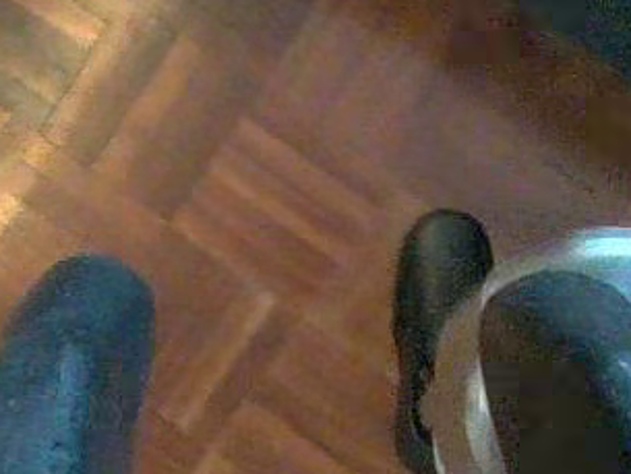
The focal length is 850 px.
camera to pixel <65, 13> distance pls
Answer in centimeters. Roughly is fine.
67 cm
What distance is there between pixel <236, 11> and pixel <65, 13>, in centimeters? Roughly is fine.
14 cm
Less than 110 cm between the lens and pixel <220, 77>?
yes
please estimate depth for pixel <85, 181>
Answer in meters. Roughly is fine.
0.68 m
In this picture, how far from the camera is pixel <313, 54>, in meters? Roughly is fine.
0.67 m
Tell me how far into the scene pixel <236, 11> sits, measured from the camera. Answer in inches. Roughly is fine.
26 in
